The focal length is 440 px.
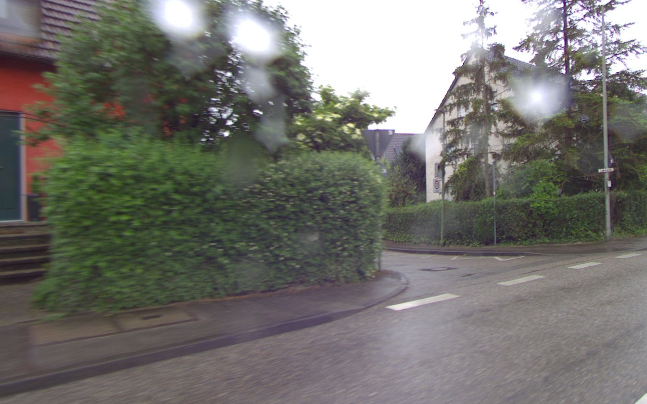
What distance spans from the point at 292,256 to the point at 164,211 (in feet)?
7.00

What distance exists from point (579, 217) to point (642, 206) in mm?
4442

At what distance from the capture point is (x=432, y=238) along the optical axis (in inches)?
832

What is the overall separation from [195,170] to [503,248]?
40.6ft

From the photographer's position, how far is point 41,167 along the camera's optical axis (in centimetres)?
563

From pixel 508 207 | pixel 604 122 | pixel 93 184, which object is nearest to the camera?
pixel 93 184

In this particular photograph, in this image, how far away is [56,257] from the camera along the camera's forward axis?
5381 mm

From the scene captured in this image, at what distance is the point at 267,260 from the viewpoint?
22.7 ft

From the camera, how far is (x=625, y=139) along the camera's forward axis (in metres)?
16.9

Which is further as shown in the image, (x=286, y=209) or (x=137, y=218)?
(x=286, y=209)

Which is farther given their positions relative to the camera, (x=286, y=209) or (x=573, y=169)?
(x=573, y=169)

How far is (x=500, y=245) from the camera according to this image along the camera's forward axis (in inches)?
637

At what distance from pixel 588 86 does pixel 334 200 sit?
17.7 m

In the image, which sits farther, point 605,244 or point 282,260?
point 605,244

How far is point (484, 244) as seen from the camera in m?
17.4

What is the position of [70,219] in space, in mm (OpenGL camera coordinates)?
(-2941, -193, -5322)

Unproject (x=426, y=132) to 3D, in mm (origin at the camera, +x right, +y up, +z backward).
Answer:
(7184, 4648, -30104)

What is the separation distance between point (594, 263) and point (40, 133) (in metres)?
11.2

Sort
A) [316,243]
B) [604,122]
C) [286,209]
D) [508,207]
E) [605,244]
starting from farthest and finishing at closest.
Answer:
[604,122]
[508,207]
[605,244]
[316,243]
[286,209]

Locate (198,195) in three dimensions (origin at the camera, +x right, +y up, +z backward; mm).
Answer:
(-1704, 88, -6124)

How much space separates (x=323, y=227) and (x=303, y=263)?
0.69 meters

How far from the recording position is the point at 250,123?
22.4ft

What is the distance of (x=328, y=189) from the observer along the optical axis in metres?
7.40
